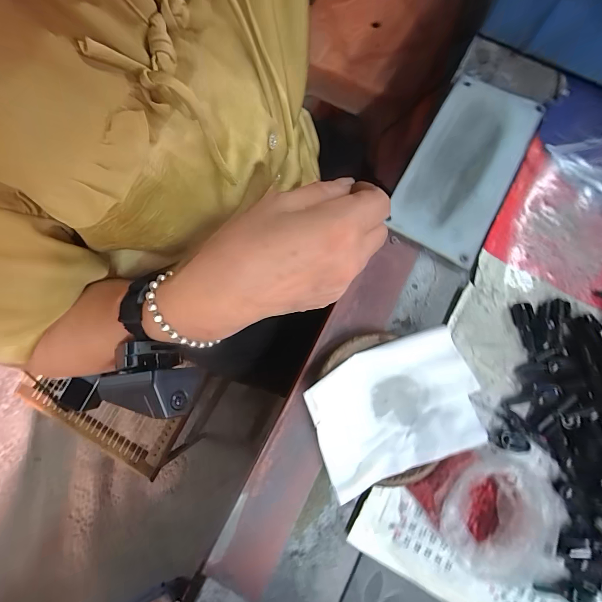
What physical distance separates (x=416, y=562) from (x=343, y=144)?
65.0 cm

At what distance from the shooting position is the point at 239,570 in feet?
0.759

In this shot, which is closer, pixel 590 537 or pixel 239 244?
pixel 239 244

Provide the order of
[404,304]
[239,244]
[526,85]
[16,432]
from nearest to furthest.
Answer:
[239,244], [404,304], [526,85], [16,432]

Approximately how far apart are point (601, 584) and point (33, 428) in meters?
1.204

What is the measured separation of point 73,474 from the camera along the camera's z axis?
837mm

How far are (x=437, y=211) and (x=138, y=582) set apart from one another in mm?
1097

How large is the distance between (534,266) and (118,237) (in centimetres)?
35.4

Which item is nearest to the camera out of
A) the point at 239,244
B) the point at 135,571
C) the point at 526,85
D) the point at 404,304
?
the point at 239,244

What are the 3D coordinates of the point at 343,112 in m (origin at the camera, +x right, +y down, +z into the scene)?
(0.087, -0.385, 0.606)

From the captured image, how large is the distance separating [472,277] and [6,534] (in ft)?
4.140

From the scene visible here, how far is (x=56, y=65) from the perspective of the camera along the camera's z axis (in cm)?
13.3

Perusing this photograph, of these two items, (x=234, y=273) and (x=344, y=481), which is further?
(x=344, y=481)

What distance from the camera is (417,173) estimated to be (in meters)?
0.293

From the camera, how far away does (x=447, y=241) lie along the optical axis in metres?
0.281

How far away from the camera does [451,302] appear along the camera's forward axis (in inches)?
10.75

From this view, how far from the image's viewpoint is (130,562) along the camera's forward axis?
0.792m

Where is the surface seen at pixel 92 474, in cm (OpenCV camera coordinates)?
(-58.9, 48.8, 83.8)

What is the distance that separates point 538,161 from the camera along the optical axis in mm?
302

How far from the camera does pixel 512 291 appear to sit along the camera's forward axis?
0.272 meters

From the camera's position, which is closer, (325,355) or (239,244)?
(239,244)

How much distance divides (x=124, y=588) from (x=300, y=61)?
1.166 metres

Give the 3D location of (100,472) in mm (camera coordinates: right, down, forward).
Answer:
(-568, 487, 843)
